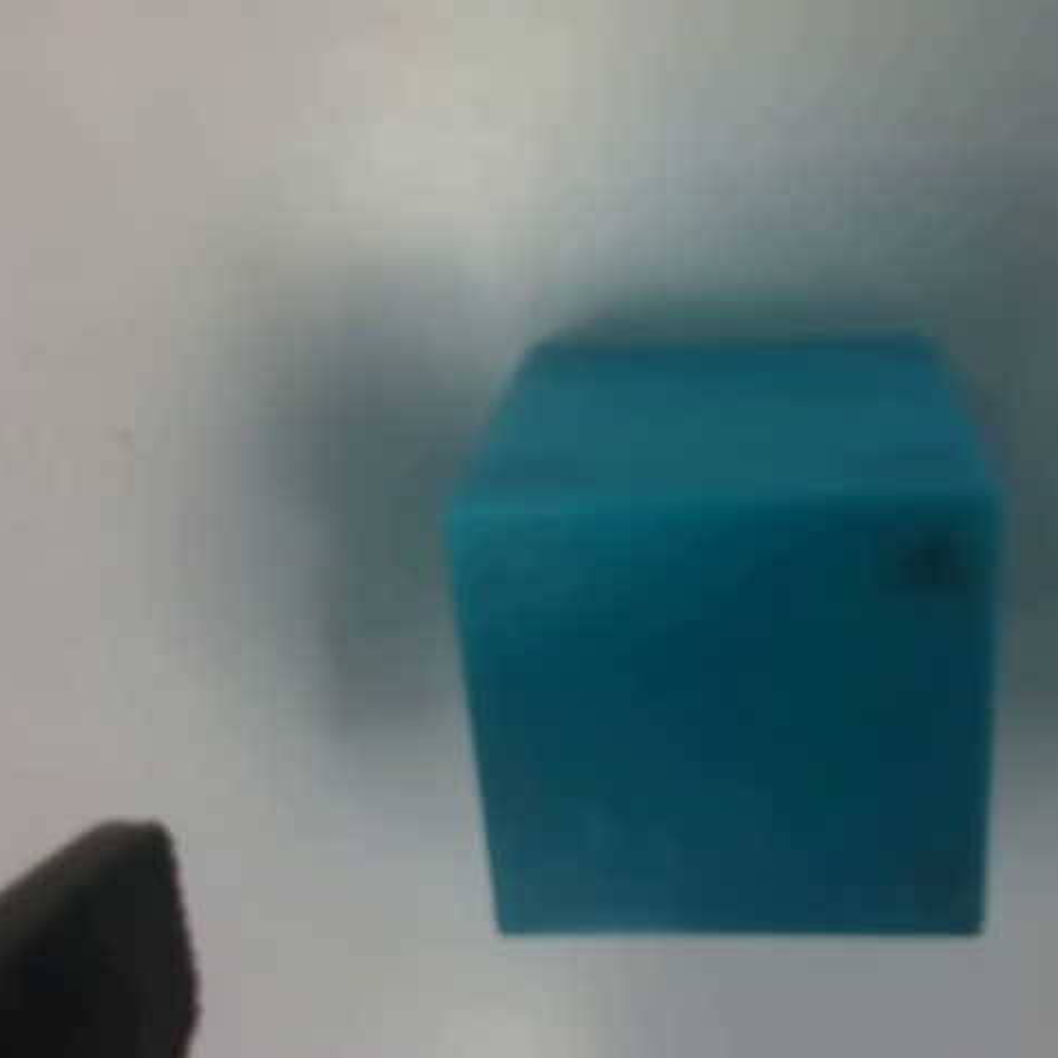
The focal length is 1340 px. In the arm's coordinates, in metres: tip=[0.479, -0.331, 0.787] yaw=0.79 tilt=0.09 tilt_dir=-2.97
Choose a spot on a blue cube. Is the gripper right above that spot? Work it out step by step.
Blue cube: pixel (722, 642)
Going straight down, the gripper lands at: (698, 868)
Offset right in the picture ≈ 0.001 m
Offset up in the picture ≈ 0.029 m
Picture right, in the arm's axes = (cos(yaw), sin(yaw)) = (cos(0.79), sin(0.79)) = (0.704, 0.710)
Picture up, in the arm's axes = (-sin(yaw), cos(yaw)) = (-0.710, 0.704)
Move = offset right * picture right + offset up * picture up = 0.001 * (0.704, 0.710) + 0.029 * (-0.710, 0.704) = (-0.020, 0.021) m
Target = tip + move = (0.479, -0.331) + (-0.020, 0.021) = (0.459, -0.310) m
Length of the move = sqrt((-0.020)^2 + 0.021^2) = 0.029 m
Lined up (within 0.02 m)? 0.029 >= 0.02, so no
